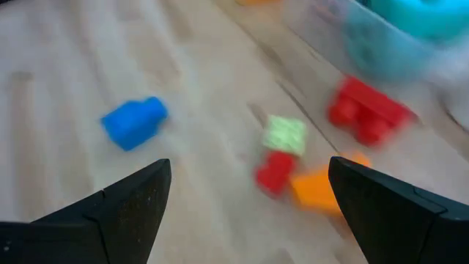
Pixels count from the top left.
So how far is the blue block at (x=130, y=123) from the light-green block at (x=286, y=131)? Measure in inches. Number only.
5.8
How wide does the hand have to open to take the blue block at (x=130, y=123)? Measure in inches. Number only.
2.3
The larger red block at (x=363, y=111) and the yellow block at (x=313, y=191): distance? Measure in inches. Number only.
3.6
Tell me the distance between the camera and the larger red block at (x=363, y=111). Measure in inches. Number only.
8.3
Which is nearest the camera out of the blue block at (x=130, y=123) and the yellow block at (x=313, y=191)?
yellow block
i need the depth for the light-green block at (x=286, y=131)
Measure in inches. Number only.
8.5
